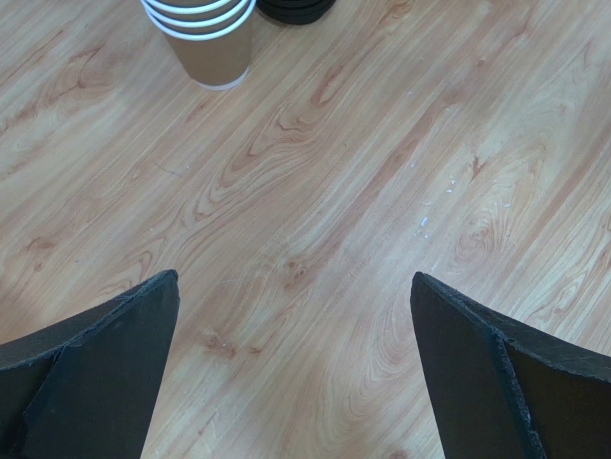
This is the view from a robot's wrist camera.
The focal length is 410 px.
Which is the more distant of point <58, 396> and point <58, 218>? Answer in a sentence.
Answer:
Measured from the camera, the farther of point <58, 396> and point <58, 218> is point <58, 218>.
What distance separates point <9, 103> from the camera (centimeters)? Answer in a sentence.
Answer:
From where the picture was taken, point <9, 103> is about 38.9 centimeters away.
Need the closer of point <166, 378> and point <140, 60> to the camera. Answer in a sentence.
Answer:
Between point <166, 378> and point <140, 60>, the one more in the foreground is point <166, 378>.
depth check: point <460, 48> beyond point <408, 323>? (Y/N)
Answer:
Y
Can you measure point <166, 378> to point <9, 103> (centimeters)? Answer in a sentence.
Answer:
As the crow flies, point <166, 378> to point <9, 103> is 30.2 centimeters.
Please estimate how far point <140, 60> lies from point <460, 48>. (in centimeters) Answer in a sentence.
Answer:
The 3D distance between point <140, 60> and point <460, 48> comes to 32.0 centimeters.
